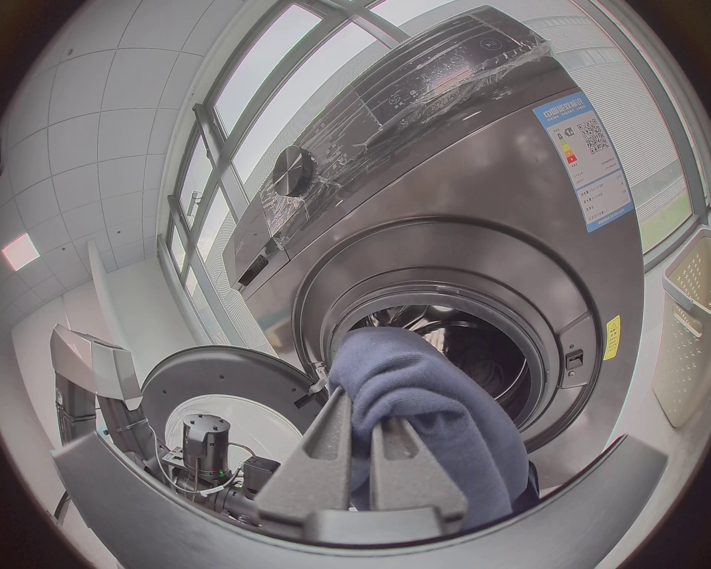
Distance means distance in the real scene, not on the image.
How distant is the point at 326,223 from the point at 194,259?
125.53 inches

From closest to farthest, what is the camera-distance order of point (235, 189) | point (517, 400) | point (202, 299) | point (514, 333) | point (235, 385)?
point (514, 333)
point (517, 400)
point (235, 385)
point (235, 189)
point (202, 299)

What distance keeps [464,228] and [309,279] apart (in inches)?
7.84

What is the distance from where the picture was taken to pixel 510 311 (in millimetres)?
156

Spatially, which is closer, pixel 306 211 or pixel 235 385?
pixel 306 211

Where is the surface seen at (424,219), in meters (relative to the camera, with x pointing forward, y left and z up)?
(0.166, -0.063, 0.059)

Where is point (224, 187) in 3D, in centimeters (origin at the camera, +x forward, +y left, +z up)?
(134.8, 112.7, 83.5)

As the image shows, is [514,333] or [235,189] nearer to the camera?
[514,333]

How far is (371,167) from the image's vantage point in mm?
162

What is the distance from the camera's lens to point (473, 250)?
158mm

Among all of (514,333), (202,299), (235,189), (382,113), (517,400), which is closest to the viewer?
(382,113)

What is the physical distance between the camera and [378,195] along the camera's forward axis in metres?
0.173

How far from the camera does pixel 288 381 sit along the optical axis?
30.6 cm

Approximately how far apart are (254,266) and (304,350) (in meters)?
0.177

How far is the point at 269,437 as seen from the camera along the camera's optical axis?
0.250 metres

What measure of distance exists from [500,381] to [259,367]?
1.468 feet

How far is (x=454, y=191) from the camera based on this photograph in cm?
14.2

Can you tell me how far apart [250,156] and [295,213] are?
161.4cm

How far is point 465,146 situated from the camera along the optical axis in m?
0.123

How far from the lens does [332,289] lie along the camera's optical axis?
256 millimetres

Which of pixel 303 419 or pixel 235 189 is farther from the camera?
pixel 235 189

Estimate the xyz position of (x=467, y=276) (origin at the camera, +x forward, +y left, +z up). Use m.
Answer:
(0.172, -0.108, 0.008)

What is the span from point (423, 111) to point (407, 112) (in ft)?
0.042
